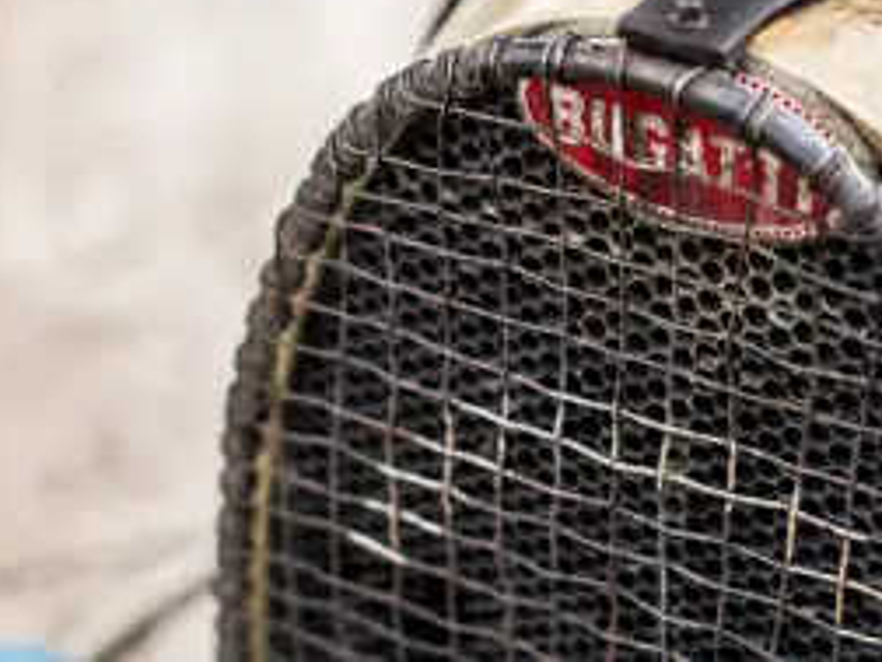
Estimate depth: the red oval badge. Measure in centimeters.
80.0 cm.
